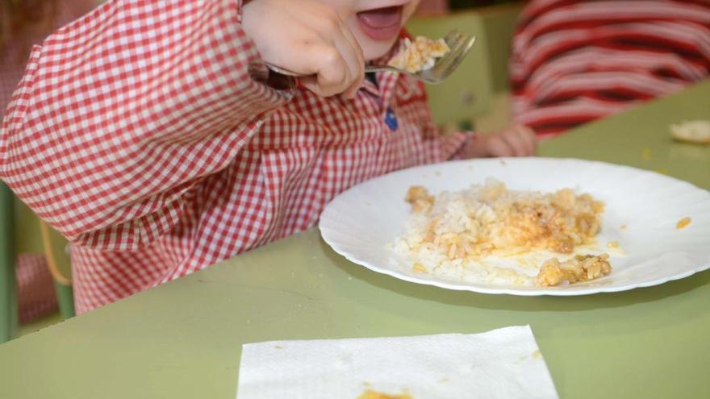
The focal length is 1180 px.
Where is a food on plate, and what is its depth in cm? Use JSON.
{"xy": [502, 233], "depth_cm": 70.0}
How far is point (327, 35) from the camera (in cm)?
66.1
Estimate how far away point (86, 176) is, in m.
0.687
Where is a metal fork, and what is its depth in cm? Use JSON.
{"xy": [426, 75], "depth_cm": 79.6}
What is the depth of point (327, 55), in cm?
64.9
